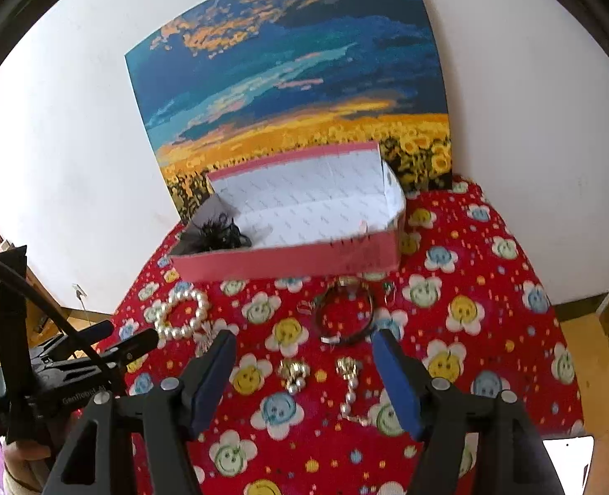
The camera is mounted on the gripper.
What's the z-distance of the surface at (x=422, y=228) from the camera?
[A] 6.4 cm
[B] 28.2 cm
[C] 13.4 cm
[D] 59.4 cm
[B]
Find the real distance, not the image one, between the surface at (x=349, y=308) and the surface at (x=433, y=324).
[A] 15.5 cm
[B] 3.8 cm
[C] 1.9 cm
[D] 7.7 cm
[D]
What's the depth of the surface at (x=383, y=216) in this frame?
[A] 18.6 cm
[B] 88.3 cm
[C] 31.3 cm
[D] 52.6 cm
[C]
